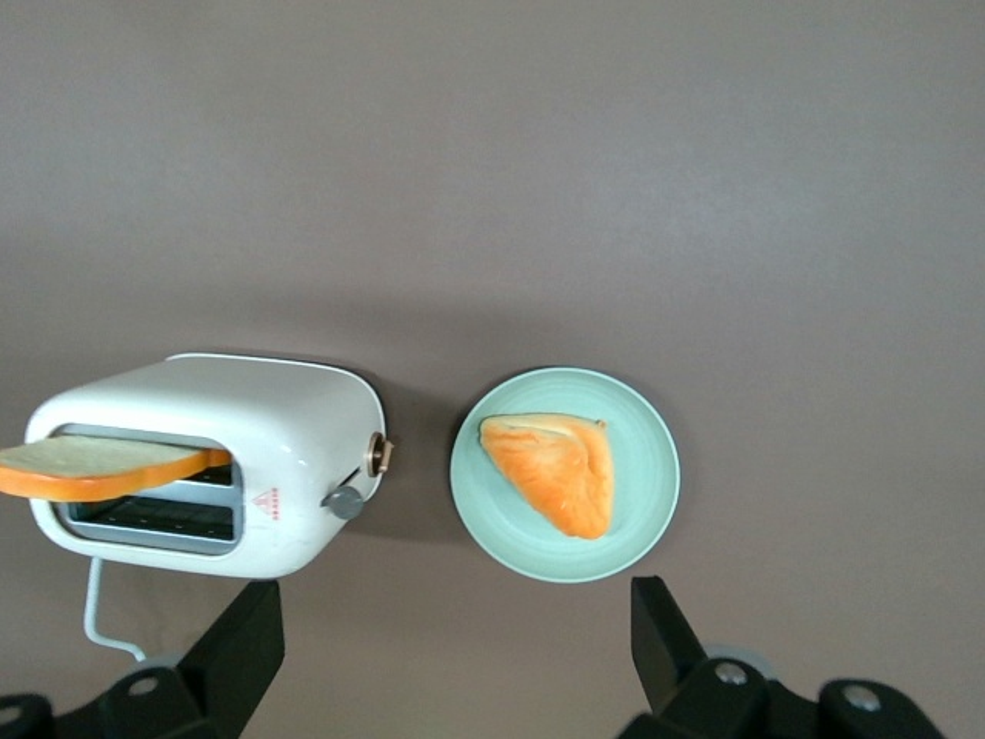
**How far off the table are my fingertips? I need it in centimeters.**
37.9 centimetres

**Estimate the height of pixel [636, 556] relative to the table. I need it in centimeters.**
1.9 centimetres

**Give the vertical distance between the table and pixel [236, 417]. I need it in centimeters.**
15.6 centimetres

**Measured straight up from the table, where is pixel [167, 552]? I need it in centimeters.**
16.1 centimetres

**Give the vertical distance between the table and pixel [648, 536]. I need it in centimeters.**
1.6 centimetres

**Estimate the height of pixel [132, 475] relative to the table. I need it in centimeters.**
21.1 centimetres

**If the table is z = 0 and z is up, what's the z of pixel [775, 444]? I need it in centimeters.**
0.0 centimetres

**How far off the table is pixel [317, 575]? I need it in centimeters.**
0.0 centimetres

